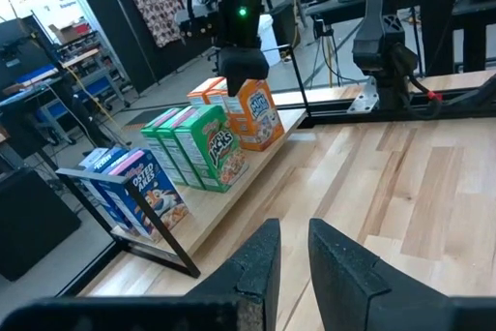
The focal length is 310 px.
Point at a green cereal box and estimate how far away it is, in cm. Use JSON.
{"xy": [208, 139], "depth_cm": 47.1}
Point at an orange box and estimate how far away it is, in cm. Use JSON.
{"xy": [250, 106], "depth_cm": 53.1}
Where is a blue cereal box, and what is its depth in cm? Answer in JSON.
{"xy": [137, 165], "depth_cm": 42.6}
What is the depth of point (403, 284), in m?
0.06
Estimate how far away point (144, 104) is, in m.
4.67
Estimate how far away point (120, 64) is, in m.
4.91
